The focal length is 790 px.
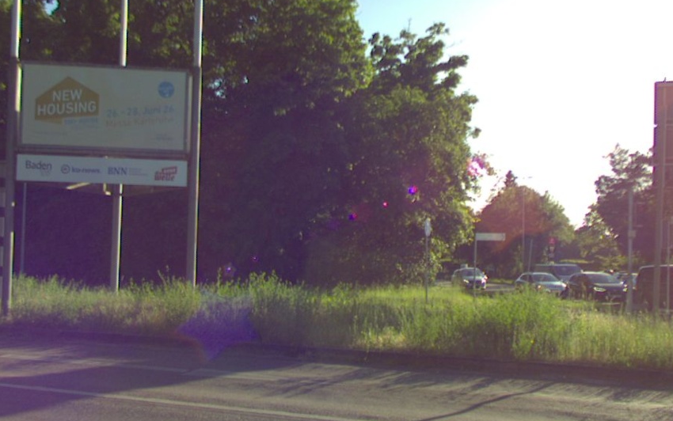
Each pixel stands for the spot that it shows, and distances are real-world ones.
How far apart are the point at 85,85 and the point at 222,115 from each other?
65.7ft

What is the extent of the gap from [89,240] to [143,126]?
20.3m

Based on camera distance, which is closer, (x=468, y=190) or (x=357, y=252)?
(x=357, y=252)

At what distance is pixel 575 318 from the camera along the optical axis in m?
11.3

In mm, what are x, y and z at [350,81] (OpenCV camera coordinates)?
(486, -4853, 31012)

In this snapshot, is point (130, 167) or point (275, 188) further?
point (275, 188)

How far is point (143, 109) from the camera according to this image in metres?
14.0

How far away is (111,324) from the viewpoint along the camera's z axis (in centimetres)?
1212

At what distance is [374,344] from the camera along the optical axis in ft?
35.0

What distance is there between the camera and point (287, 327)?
441 inches

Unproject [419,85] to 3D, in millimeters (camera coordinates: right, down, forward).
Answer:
(3948, -5892, 39160)

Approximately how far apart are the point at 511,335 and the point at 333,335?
7.96 feet

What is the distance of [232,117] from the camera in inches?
1301

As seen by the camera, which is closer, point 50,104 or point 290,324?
point 290,324

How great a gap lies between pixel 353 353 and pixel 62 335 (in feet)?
15.8

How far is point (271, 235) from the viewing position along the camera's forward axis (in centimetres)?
3253

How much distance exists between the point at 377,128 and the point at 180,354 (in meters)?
24.0

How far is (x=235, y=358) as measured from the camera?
10313 millimetres

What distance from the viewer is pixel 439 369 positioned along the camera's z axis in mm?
9865

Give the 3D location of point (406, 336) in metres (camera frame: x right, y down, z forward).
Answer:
(0.96, 1.73, 11.15)

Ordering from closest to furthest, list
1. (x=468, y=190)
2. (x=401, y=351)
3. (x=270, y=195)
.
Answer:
(x=401, y=351), (x=270, y=195), (x=468, y=190)

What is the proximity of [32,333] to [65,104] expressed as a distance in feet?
13.2

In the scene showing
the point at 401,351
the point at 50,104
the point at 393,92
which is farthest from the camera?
the point at 393,92
